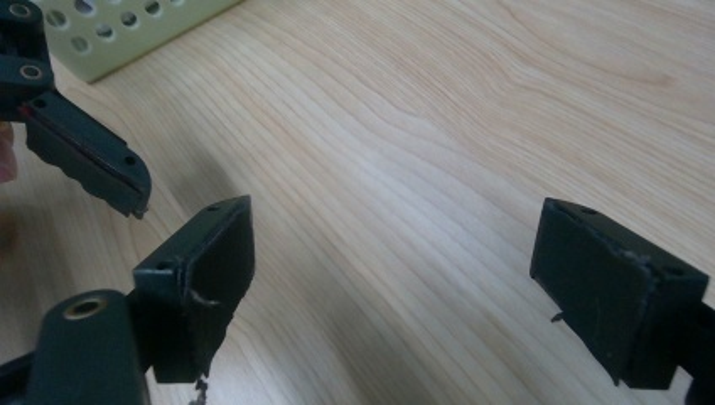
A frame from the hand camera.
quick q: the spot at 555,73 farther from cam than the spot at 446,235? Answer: Yes
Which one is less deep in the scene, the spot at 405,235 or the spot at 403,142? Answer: The spot at 405,235 is nearer the lens.
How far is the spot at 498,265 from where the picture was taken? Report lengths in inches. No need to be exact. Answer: I'd say 5 inches.
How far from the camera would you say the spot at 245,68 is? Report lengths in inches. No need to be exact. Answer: Somewhere near 8 inches.
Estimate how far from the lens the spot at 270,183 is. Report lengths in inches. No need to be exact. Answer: About 6 inches from the camera.
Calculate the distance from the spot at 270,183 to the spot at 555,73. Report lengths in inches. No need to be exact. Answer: Estimated: 6 inches.
